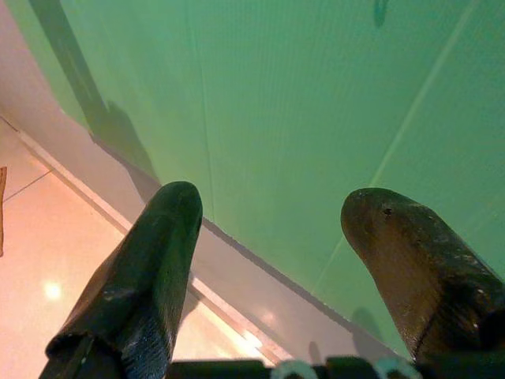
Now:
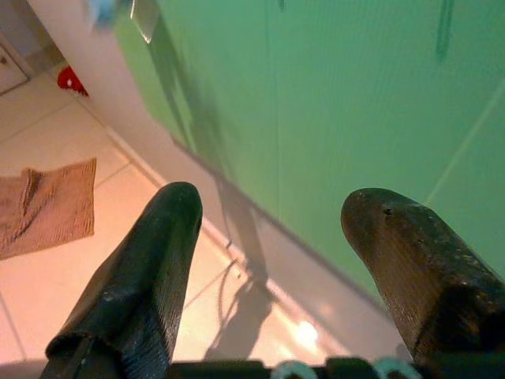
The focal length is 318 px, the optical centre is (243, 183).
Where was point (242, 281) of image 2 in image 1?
hidden
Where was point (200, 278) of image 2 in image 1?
hidden
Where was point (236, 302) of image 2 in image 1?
hidden
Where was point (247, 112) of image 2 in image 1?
[172, 100]
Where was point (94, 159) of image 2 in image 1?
[3, 168]
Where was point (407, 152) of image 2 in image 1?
[347, 133]
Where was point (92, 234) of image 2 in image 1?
[2, 254]
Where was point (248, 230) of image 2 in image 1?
hidden
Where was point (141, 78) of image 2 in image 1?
[52, 68]
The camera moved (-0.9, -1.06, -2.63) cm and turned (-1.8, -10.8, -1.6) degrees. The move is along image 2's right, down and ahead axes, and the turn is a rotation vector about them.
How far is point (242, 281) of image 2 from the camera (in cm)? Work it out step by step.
In image 1: hidden, so can't triangulate
Depth ≈ 81.5 cm
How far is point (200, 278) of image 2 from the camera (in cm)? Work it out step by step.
In image 1: hidden, so can't triangulate
Depth ≈ 83.8 cm
